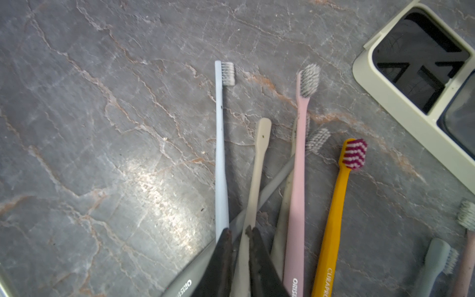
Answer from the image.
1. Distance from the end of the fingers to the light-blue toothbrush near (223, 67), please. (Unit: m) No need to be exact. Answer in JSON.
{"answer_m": 0.13}
